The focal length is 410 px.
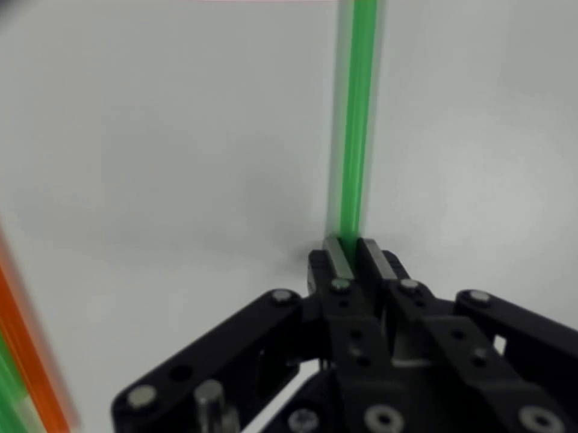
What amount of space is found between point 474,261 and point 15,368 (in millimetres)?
195

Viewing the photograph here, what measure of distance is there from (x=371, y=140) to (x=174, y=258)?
8.8cm

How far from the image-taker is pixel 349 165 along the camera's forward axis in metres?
0.158

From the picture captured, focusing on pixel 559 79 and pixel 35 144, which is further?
pixel 559 79

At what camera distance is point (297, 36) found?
142 mm

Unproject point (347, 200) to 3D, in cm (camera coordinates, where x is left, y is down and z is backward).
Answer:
(-2.3, -0.6, -16.2)

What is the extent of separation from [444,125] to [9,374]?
0.197m

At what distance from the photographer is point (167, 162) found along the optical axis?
0.146m

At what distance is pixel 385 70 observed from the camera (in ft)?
0.496

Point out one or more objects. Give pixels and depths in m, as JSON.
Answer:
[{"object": "glossy green straw", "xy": [357, 129], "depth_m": 0.155}]

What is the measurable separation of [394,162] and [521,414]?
10.5cm

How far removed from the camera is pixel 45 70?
0.130 meters

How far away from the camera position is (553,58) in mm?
162

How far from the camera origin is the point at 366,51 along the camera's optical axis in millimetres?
147

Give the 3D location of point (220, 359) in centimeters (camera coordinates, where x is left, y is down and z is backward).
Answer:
(1.6, 3.3, -9.3)

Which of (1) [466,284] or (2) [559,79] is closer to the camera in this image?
(2) [559,79]

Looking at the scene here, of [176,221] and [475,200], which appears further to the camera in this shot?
[475,200]

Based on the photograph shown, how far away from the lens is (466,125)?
163 mm
